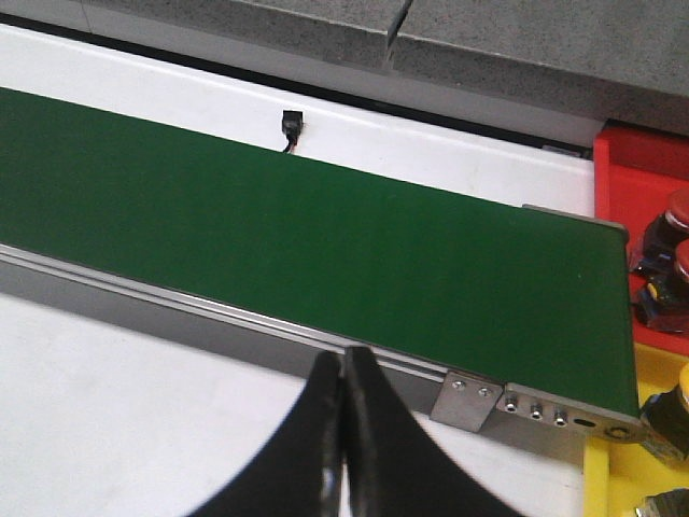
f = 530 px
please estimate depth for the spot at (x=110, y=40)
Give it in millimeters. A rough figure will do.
about 642 mm
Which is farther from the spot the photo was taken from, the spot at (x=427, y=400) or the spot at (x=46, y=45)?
the spot at (x=46, y=45)
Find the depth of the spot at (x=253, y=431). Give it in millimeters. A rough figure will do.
about 355 mm
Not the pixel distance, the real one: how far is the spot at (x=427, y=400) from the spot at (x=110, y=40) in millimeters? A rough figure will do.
about 564 mm
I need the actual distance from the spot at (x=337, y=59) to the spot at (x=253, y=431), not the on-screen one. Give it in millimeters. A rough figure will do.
about 371 mm
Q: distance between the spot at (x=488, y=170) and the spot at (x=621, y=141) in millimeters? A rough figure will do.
about 128 mm
